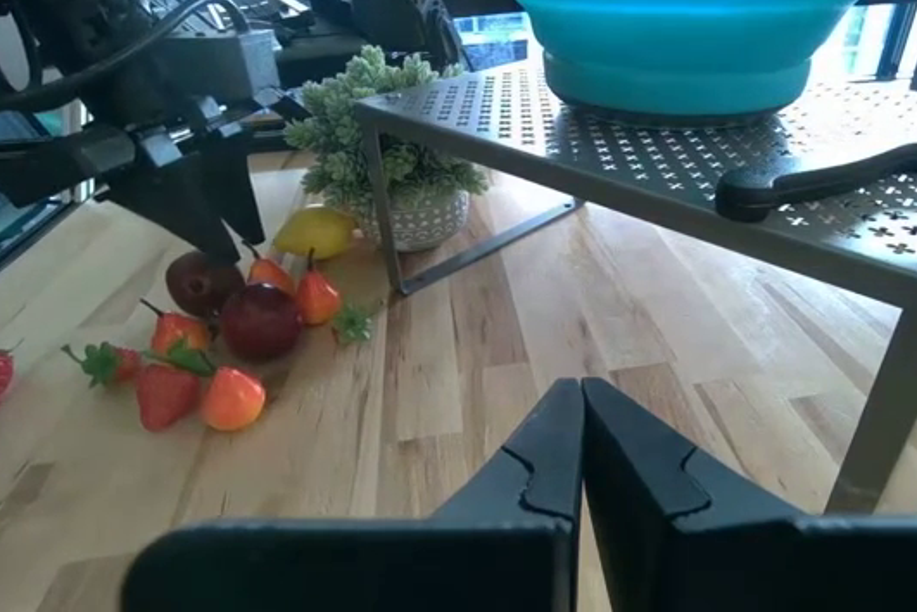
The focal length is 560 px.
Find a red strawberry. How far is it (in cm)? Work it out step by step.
Pixel: (168, 386)
Edge pixels: (169, 367), (169, 426)
Size in pixels = 426 - 367 = 59 px
Physical size ~ 3.1 cm
Depth = focal length * physical size / size in pixels = 560 * 3.1 / 59 = 29.4 cm
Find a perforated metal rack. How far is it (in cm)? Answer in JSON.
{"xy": [900, 241], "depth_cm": 17.5}
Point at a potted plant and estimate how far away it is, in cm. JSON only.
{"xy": [432, 180], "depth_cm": 39.6}
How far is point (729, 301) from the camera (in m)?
0.39
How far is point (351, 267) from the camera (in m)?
0.44
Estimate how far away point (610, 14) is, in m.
0.23
